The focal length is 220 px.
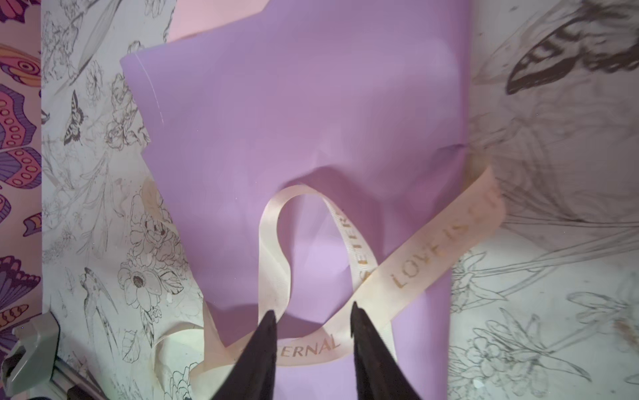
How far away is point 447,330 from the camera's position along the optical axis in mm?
140

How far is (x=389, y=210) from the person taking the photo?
0.140 metres

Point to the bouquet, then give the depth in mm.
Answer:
(294, 121), 147 mm

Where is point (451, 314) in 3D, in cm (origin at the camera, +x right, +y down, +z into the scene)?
(9.2, 7.5, 15.0)

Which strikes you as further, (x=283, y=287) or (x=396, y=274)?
(x=283, y=287)

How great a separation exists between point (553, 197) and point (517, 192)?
16 millimetres

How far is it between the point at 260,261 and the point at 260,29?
152 mm

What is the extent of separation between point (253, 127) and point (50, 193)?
1.686ft

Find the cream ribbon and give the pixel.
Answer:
(432, 249)

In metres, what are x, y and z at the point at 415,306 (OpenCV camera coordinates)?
(0.059, 0.061, 0.131)

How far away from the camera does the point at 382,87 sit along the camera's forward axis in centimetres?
12.8

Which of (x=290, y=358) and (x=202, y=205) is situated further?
(x=202, y=205)

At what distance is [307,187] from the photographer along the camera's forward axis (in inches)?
5.75

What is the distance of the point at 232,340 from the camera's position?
179mm

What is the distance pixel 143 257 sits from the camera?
0.296 meters

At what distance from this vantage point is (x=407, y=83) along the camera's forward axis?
0.408ft

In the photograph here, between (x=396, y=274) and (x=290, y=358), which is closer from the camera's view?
(x=396, y=274)

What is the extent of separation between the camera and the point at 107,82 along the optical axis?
32.8 centimetres

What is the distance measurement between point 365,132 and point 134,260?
13.48 inches
